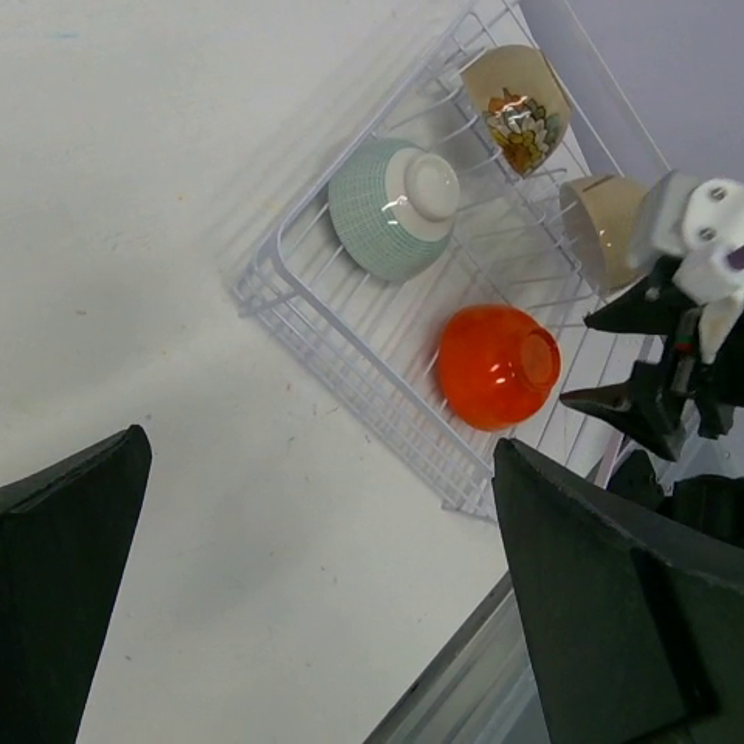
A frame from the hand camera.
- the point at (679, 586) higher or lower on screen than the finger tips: Lower
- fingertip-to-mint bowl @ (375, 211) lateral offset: Right: 0.025 m
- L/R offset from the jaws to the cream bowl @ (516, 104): Right: 0.139 m
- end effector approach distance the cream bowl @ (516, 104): 0.392 m
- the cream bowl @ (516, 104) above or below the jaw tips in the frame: Above
